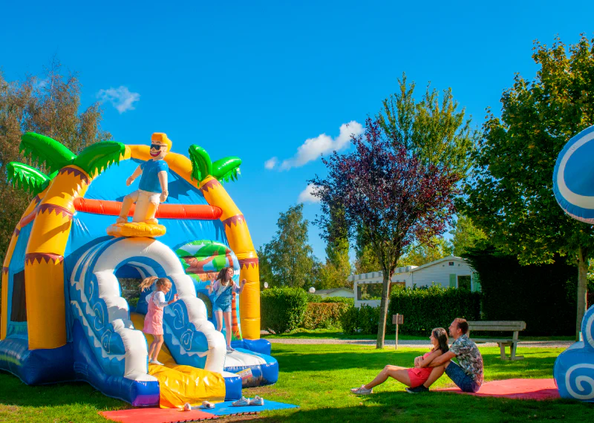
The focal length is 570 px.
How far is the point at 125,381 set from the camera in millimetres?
7168

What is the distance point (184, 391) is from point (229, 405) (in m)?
0.61

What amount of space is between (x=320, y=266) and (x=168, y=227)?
4229 cm

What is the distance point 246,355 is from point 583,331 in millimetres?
4979

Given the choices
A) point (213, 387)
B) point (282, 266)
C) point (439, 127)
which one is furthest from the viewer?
point (282, 266)

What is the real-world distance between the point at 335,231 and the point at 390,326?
8472 mm

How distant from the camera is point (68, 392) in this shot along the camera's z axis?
8.16 m

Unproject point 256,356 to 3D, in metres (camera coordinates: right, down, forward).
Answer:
(-0.66, 2.37, 9.23)

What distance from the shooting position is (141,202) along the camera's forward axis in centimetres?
870

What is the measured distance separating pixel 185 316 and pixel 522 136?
10.1 metres

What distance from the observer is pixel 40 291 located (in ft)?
29.1

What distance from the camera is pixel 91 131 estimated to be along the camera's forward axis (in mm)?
24656

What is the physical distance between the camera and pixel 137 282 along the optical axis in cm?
1577

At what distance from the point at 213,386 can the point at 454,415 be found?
10.3 feet

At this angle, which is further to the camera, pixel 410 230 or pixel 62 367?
pixel 410 230

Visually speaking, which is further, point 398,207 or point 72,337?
point 398,207

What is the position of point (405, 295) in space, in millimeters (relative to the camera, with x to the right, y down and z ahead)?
(4303, 3334, 22375)

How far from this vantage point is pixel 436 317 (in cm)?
2175

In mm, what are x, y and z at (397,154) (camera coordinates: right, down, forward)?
(2659, -1501, 14945)

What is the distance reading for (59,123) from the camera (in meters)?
24.0

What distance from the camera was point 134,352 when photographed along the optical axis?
7270mm

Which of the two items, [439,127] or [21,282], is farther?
[439,127]

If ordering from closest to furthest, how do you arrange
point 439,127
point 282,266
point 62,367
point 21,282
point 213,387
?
point 213,387, point 62,367, point 21,282, point 439,127, point 282,266
